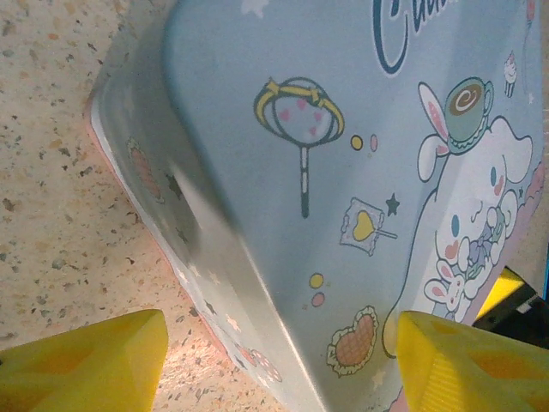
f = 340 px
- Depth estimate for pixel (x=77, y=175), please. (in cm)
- 10.4 cm.
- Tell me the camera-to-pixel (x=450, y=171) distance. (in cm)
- 10.0 cm.
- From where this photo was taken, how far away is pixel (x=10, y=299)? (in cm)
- 9.6 cm.
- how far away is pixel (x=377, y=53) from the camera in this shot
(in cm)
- 7.1 cm.
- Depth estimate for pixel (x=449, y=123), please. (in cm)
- 9.5 cm.
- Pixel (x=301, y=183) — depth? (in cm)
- 6.2 cm.
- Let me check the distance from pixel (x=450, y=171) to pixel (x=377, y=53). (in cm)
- 4.8 cm.
